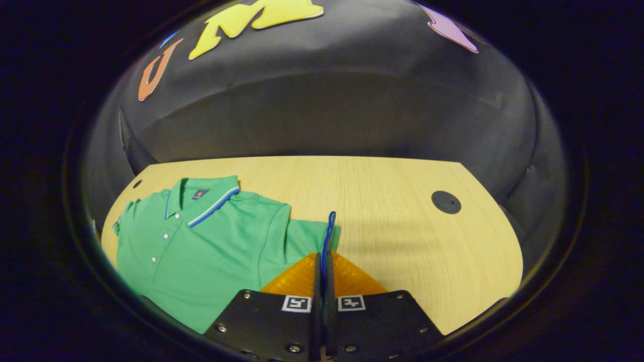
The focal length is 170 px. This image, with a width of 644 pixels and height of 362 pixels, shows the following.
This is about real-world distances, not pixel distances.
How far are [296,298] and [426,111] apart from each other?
0.363 meters

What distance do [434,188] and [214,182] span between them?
37.3cm

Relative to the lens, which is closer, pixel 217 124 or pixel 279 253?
pixel 279 253

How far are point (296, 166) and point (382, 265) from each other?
0.751 feet

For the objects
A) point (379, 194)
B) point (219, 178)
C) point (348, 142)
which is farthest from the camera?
point (348, 142)

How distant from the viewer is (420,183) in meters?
0.227

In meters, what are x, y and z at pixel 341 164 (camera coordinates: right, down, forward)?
(0.034, -0.043, 0.287)

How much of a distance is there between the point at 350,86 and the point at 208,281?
0.365 metres

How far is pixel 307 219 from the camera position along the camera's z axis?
0.180 metres

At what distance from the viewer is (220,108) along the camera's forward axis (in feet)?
0.853

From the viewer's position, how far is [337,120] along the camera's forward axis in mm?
278

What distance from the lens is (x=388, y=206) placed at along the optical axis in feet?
0.626

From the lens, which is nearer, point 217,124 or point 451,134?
point 451,134

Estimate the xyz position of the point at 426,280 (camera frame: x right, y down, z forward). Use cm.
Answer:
(9.7, 10.1, 10.0)

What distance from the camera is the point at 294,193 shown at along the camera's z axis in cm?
22.1

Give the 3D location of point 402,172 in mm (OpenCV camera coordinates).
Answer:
(140, -26, 258)

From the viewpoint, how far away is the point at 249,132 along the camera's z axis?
0.305m

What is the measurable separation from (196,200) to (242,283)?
0.169 m

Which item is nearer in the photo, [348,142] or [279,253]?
[279,253]

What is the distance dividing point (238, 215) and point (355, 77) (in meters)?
0.305

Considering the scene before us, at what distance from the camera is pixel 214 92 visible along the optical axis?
0.758 feet

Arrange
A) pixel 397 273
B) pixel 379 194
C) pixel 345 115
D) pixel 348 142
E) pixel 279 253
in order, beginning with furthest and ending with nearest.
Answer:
pixel 348 142, pixel 345 115, pixel 379 194, pixel 279 253, pixel 397 273

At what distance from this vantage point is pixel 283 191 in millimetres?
225
